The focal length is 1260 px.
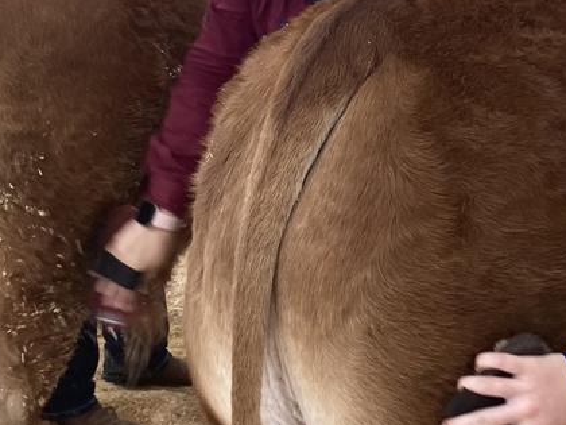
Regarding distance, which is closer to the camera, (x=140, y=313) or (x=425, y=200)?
(x=425, y=200)

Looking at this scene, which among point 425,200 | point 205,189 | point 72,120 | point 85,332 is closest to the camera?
point 425,200

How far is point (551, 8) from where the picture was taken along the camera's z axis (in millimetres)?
2104

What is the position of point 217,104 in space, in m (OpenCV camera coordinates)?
(-0.13, -0.22, 2.52)

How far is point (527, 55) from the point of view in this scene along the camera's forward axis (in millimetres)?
2034

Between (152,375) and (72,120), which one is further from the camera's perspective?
(152,375)

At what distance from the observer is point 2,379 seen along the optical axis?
3.20 meters

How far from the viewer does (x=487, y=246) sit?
1.95 m

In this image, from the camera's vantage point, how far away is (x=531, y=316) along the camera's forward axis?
1.97 metres

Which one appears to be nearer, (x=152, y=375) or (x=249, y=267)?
(x=249, y=267)

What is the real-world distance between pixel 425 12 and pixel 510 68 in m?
0.17

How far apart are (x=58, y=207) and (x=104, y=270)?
0.19 m

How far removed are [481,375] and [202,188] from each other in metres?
0.73

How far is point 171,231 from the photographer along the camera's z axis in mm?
2808

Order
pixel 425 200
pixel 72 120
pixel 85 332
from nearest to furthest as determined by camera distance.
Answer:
1. pixel 425 200
2. pixel 72 120
3. pixel 85 332

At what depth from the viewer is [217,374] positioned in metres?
2.27

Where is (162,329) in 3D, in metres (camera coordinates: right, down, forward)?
(-0.36, 0.35, 3.90)

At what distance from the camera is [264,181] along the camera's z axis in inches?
80.3

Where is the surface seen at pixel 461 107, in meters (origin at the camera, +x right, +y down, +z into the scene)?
(0.28, -0.17, 1.97)

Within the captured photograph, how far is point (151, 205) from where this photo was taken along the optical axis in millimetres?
2827

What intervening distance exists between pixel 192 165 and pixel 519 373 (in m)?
1.06

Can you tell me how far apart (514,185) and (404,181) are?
0.58 ft

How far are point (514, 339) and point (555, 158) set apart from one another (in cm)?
30
